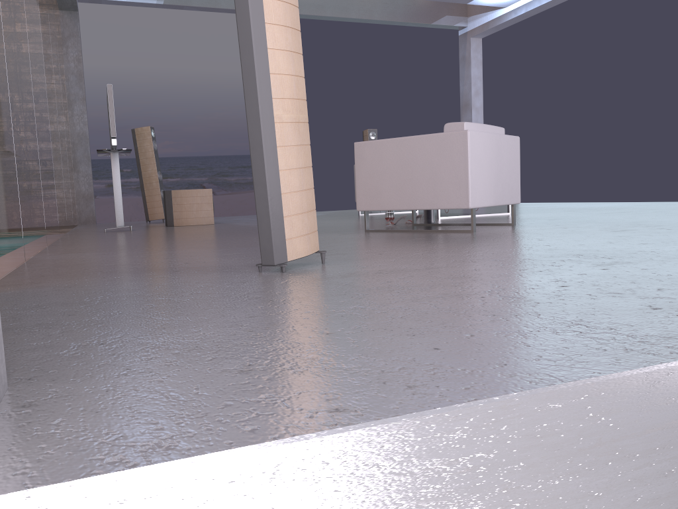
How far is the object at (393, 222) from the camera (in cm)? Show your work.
Endpoints: (385, 217), (406, 216)
Real span ≈ 20.5 cm
Apparent span = √((406 - 385)² + (217 - 216)²) = 21 px
Focal length ≈ 590 px
Distance from the camera = focal length × real span / apparent span = 590 × 20.5 / 21 = 576.0 cm
